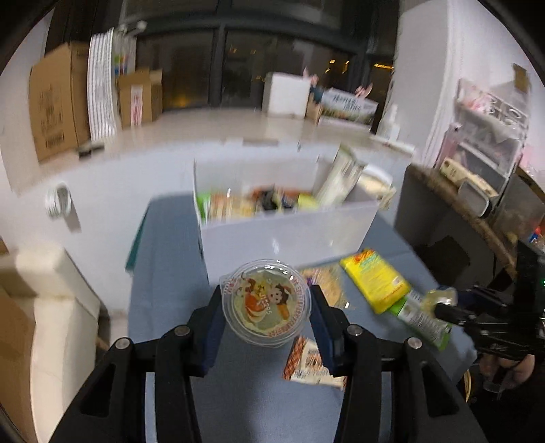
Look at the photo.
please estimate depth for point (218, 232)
roughly 23.7 centimeters

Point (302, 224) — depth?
roughly 27.4 centimeters

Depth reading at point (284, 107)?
roughly 73.0 centimeters

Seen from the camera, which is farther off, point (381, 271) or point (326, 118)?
point (326, 118)

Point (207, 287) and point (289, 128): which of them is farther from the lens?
point (289, 128)

